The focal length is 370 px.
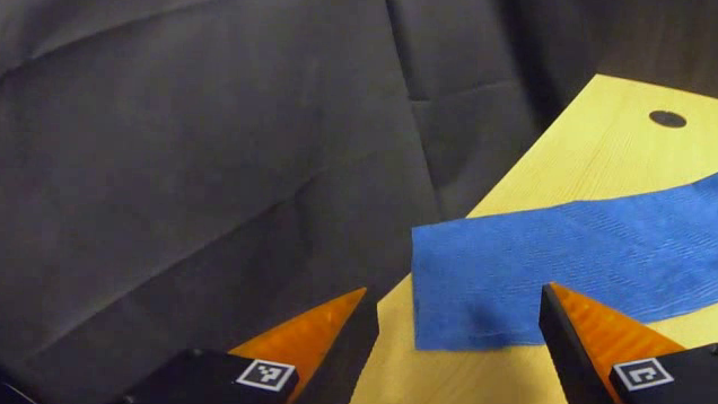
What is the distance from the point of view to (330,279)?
67.7 cm

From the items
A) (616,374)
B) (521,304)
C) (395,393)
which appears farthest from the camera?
(521,304)

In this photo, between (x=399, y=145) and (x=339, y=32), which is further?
(x=399, y=145)

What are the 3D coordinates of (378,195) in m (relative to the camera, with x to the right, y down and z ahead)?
(0.037, -0.013, 0.681)

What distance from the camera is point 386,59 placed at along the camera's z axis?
1.920 feet

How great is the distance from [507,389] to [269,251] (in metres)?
0.48

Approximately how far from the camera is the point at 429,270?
0.842 ft

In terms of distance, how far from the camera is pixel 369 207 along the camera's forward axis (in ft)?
2.22

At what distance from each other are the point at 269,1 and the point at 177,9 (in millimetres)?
141

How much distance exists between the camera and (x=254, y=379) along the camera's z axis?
0.08m

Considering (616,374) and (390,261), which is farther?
(390,261)

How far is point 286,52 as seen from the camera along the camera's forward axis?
0.49 meters

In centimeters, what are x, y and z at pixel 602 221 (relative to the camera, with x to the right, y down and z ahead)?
(19.3, 2.3, 24.3)

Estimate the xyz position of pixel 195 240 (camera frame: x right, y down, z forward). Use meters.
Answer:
(-0.254, 0.071, 0.514)

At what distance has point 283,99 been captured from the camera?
0.52 m

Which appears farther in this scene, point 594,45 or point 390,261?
point 390,261

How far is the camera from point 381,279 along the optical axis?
0.75 meters

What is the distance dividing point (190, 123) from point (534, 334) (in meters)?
0.49

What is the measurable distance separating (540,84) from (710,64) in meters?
0.34

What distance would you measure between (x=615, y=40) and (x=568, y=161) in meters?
0.34

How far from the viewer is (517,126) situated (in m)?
0.70

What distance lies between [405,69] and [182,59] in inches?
15.48

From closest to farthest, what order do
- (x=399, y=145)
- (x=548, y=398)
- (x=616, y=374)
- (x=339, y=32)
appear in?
(x=616, y=374) → (x=548, y=398) → (x=339, y=32) → (x=399, y=145)
